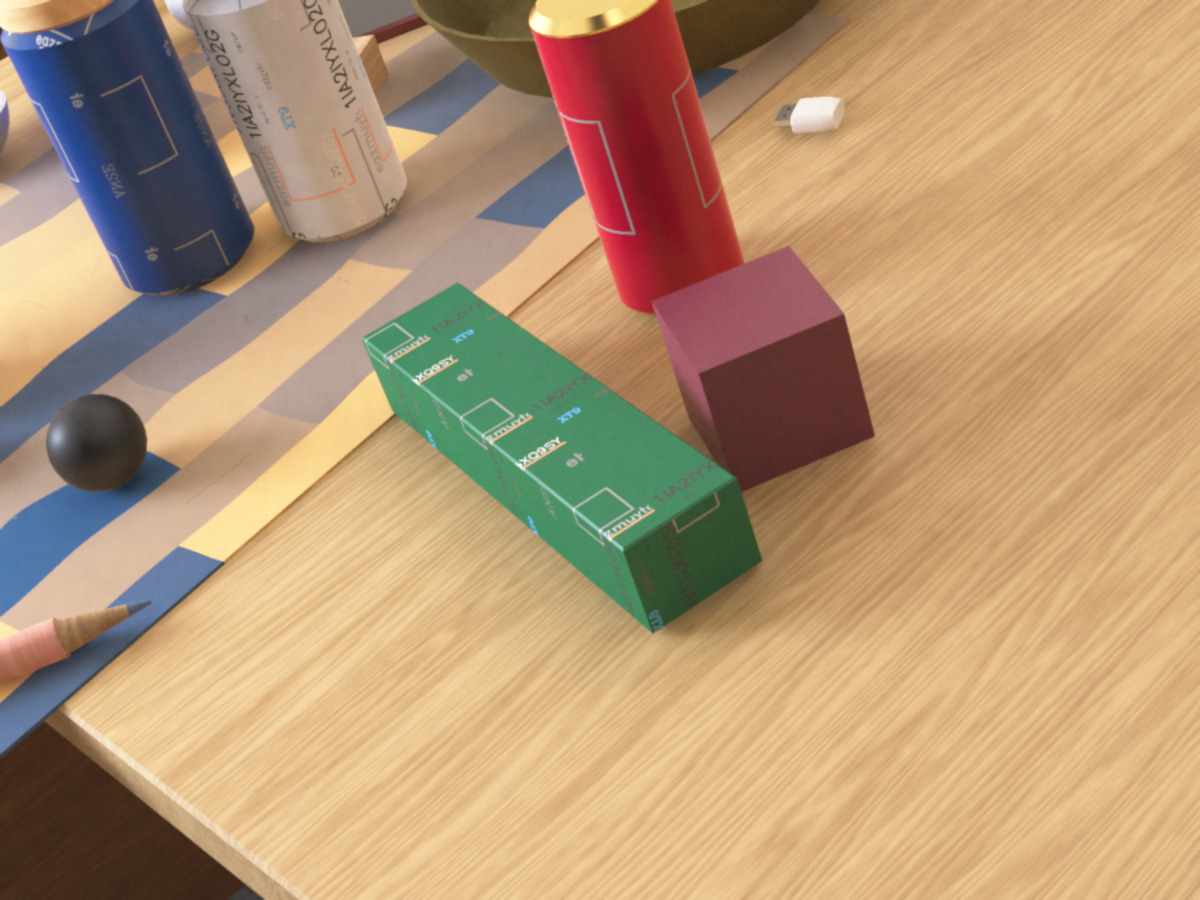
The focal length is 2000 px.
> In the real world, how wide is the ball at (96, 442)? I need it in cm.
3.9 centimeters
> distance from camera to the can? I need it in cm.
75.1 centimeters
> Compare the plug with the block at (765, 367): which one is closer to the camera?
The block
